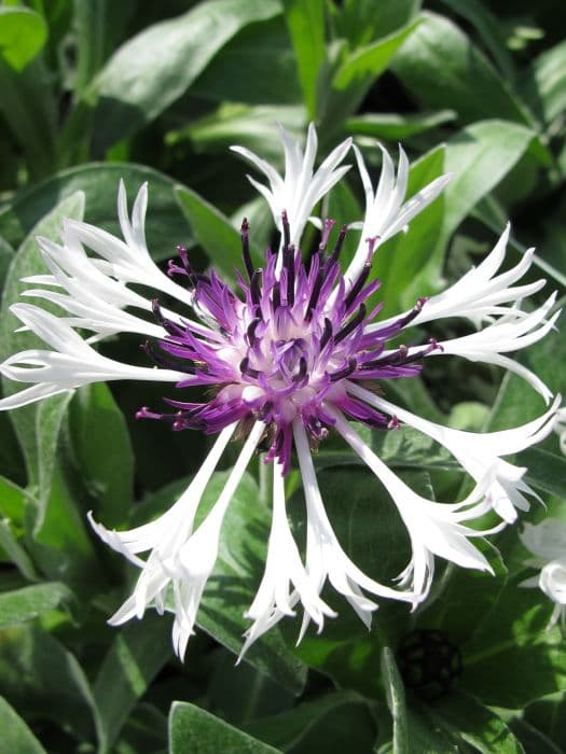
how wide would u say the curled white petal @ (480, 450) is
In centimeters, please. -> 1.2 centimeters
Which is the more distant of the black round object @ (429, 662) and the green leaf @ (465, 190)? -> the green leaf
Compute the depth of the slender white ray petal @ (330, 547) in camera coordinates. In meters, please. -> 0.159 meters
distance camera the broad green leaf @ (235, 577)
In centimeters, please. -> 17.7 centimeters
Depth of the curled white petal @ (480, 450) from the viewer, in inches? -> 6.5 inches
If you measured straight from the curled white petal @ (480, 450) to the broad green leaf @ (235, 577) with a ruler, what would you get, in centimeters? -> 3.3 centimeters
